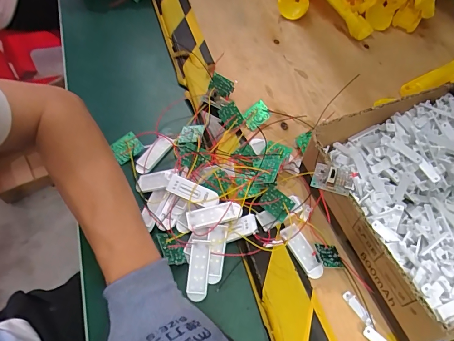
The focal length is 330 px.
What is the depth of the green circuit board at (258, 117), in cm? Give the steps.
Edge pixels: (245, 124), (267, 107)
True span ≈ 3.6 cm
Apparent span = sqrt((267 - 245)^2 + (124 - 107)^2) = 28 px
Depth = focal length * true span / apparent span = 330 * 3.6 / 28 = 42.4 cm
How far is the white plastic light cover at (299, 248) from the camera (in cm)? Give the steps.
Edge pixels: (286, 227), (320, 277)
True span ≈ 6.3 cm
Apparent span = sqrt((320 - 286)^2 + (277 - 227)^2) = 60 px
Depth = focal length * true span / apparent span = 330 * 6.3 / 60 = 34.6 cm
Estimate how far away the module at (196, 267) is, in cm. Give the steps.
Edge pixels: (201, 240), (195, 302)
True span ≈ 6.2 cm
Apparent span = sqrt((201 - 195)^2 + (302 - 240)^2) = 62 px
Depth = focal length * true span / apparent span = 330 * 6.2 / 62 = 33.0 cm
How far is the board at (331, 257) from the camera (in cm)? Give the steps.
Edge pixels: (314, 244), (344, 267)
True span ≈ 3.8 cm
Apparent span = sqrt((344 - 314)^2 + (267 - 244)^2) = 38 px
Depth = focal length * true span / apparent span = 330 * 3.8 / 38 = 33.0 cm
